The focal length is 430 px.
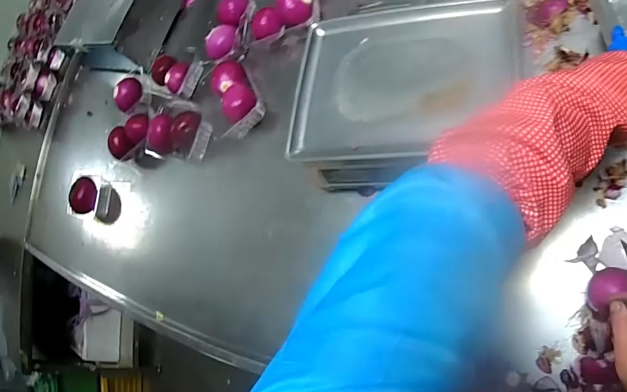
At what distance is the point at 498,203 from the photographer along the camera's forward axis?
279 mm

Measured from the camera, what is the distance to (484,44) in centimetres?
52.9

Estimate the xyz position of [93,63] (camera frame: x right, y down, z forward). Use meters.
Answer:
(-0.711, -0.343, 1.162)

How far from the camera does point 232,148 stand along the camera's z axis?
2.834 feet

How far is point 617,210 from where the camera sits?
48.4 cm

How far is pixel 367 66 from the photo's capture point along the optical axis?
61.8 cm

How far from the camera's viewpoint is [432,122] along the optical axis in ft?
1.797

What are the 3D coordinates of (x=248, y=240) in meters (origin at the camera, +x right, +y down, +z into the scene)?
(-0.123, 0.081, 0.793)

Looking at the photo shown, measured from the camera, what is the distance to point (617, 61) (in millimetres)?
315

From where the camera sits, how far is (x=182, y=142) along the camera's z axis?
35.07 inches

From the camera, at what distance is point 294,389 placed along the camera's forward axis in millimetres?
187
